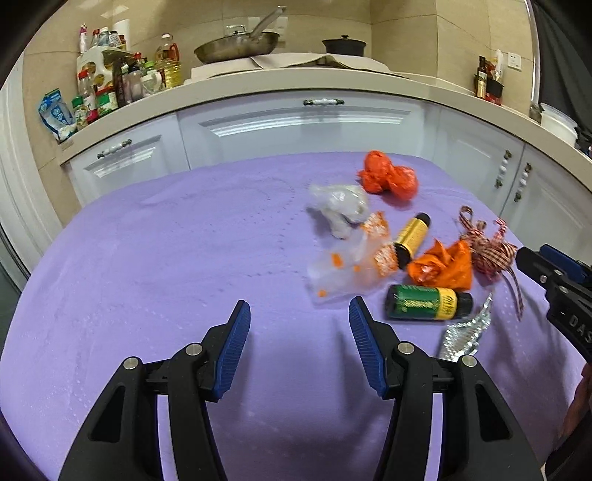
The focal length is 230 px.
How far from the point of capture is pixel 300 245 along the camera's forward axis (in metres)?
0.208

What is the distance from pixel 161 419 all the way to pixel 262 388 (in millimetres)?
74

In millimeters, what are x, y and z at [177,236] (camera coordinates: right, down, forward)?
(-134, -13, 225)

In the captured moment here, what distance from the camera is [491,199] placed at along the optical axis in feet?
1.591

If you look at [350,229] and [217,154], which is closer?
[350,229]

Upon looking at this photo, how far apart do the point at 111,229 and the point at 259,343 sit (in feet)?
0.948

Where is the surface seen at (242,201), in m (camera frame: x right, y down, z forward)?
(-0.071, -0.058, 0.271)

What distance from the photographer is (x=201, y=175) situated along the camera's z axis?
348 mm

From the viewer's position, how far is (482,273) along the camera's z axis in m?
0.167

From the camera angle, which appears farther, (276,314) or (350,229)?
(350,229)

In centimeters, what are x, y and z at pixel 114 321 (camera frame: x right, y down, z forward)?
(-16.3, 6.4, 14.3)

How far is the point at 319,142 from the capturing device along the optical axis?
61.9cm

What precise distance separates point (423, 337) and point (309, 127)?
1.995 ft

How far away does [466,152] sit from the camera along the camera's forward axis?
1.735ft

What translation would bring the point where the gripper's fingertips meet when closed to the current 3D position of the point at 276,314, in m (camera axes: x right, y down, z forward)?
(-0.016, 0.012, 0.025)

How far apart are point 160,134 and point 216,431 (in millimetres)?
629

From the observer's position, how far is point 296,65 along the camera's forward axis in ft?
1.571

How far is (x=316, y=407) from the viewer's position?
10.7cm

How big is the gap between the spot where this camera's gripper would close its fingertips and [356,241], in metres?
0.061

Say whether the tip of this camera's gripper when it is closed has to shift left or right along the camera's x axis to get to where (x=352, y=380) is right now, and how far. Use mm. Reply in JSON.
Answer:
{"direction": "right", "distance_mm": 32}

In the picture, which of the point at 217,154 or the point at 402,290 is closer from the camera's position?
the point at 402,290

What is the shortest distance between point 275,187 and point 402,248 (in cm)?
18.8

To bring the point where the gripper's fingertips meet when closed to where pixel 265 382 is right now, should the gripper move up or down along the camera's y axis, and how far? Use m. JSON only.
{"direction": "down", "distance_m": 0.046}

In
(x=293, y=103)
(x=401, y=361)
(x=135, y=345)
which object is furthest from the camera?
(x=293, y=103)

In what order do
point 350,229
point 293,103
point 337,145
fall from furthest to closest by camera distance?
point 337,145
point 293,103
point 350,229

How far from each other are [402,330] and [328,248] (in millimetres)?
97

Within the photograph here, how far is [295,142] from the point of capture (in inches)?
23.61
